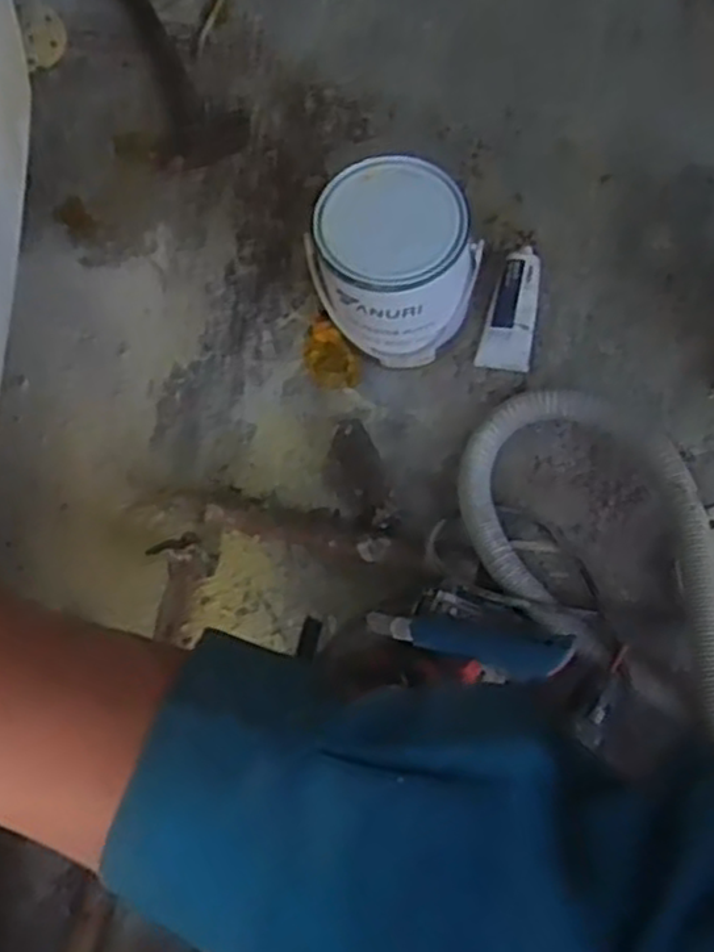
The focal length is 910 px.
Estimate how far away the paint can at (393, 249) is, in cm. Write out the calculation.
Edges: (393, 155), (393, 368)
Real span ≈ 21.7 cm
Span in pixels = 368 - 155 = 213 px
Distance from the camera = focal length * real span / span in pixels = 910 * 21.7 / 213 = 92.7 cm
